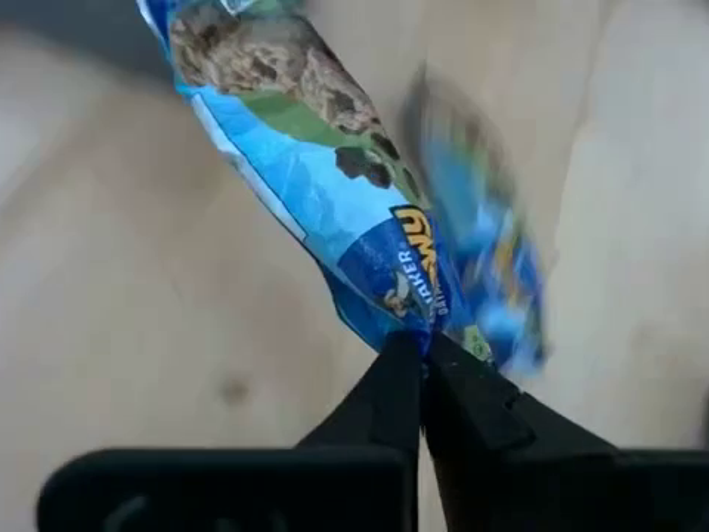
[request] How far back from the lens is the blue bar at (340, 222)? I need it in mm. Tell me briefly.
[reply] 106 mm from the camera.
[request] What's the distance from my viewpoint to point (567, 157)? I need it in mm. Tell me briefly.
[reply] Looks like 228 mm.
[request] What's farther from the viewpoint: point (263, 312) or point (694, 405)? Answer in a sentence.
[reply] Point (694, 405), it's more distant.
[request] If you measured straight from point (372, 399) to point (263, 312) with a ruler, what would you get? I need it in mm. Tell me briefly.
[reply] approx 98 mm
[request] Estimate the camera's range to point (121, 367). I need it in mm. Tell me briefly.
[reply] Around 146 mm.
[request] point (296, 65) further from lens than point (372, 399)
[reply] Yes.
